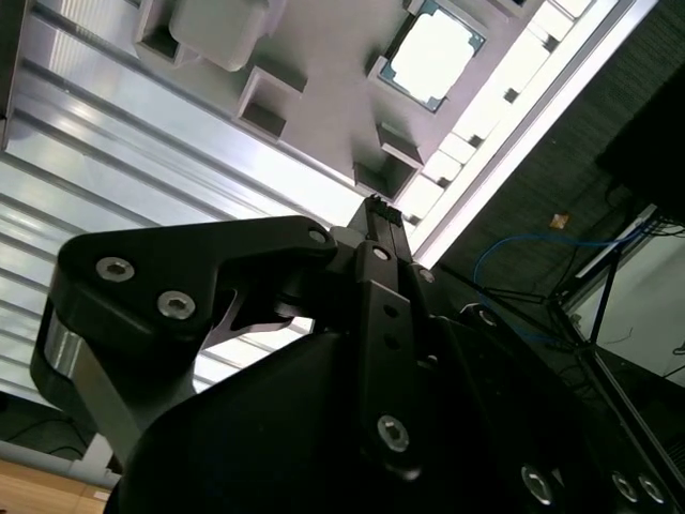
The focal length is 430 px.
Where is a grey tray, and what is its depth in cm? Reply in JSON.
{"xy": [320, 64], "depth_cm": 28.8}
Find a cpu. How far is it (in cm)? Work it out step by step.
Pixel: (434, 51)
Endpoints: (402, 36), (458, 76)
Size in the image = sqrt((458 - 402)^2 + (76 - 36)^2) = 69 px
True size: about 4.5 cm
Depth = focal length * true size / size in the image = 430 * 4.5 / 69 = 28.0 cm
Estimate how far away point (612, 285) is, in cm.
122.5
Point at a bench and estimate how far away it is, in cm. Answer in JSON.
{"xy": [127, 182], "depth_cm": 34.2}
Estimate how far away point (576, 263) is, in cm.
132.8
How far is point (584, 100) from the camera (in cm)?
106.6
